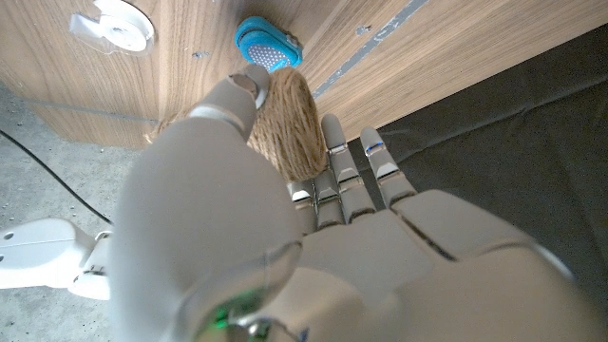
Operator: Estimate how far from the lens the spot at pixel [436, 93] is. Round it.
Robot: 44 cm
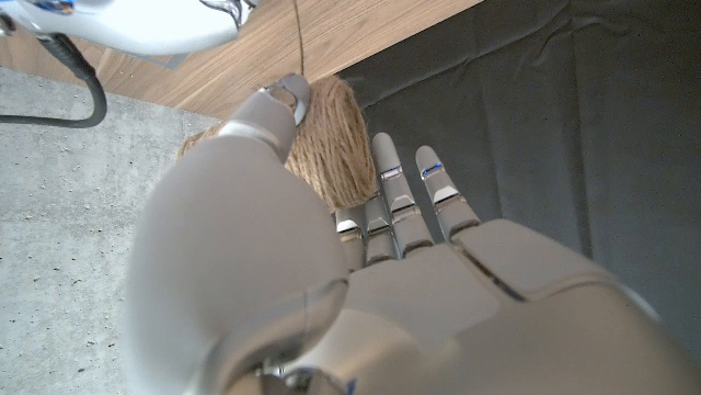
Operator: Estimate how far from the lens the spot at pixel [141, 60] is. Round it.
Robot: 48 cm
